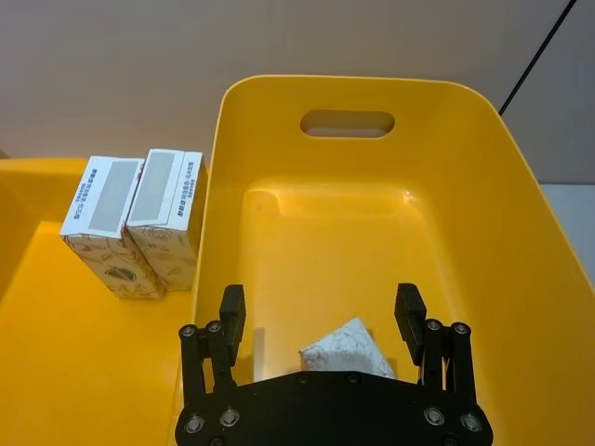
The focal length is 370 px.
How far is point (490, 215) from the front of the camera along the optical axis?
0.267 meters

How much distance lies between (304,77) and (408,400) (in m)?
0.231

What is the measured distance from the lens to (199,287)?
173mm

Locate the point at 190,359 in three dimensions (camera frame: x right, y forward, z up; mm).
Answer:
(-41, 138, -52)

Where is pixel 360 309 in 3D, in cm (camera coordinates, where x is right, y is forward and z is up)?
(5.0, 29.9, -7.1)

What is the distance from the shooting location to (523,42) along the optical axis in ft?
0.851

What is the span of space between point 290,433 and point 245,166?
255 mm

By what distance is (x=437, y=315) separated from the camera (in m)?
0.298

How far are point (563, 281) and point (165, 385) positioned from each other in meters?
0.263

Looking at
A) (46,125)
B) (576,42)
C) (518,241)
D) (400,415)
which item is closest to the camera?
(400,415)

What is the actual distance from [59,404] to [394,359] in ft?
0.785

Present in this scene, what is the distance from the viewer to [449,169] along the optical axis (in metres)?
0.319

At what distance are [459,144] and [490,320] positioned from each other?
0.141m

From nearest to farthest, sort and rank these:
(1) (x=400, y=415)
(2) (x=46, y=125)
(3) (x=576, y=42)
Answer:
1. (1) (x=400, y=415)
2. (3) (x=576, y=42)
3. (2) (x=46, y=125)

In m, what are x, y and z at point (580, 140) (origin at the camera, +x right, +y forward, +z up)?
(0.266, 0.342, 0.078)

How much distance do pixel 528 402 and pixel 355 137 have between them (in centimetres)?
23.5

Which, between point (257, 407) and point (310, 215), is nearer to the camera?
point (257, 407)

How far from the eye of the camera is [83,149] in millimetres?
331

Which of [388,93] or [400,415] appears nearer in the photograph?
[400,415]

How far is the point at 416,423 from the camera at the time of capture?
105mm

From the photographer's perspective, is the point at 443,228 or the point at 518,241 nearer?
the point at 518,241

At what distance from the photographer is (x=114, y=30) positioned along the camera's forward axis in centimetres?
24.3

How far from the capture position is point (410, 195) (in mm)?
364
